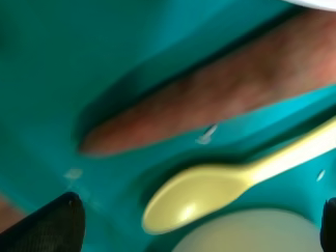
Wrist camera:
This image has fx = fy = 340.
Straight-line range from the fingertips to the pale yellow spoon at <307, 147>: 7.4 cm.
